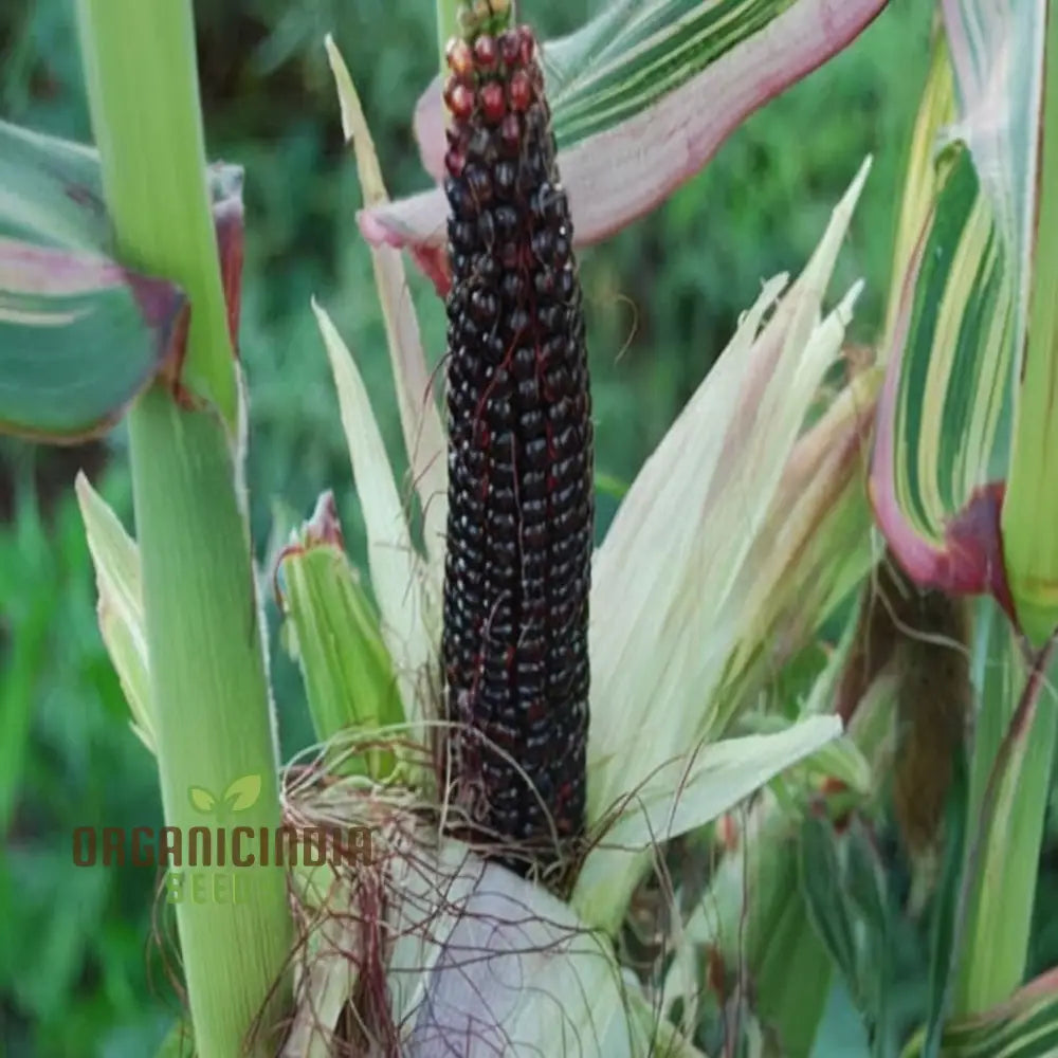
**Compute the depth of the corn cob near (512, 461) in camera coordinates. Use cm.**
41.8 centimeters

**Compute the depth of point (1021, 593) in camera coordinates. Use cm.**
47.9 centimeters

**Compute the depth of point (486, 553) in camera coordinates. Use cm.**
43.0 centimeters

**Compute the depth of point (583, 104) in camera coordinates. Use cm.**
46.1 centimeters

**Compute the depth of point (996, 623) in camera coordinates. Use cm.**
49.6 centimeters

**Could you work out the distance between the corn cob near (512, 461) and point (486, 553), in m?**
0.024 meters

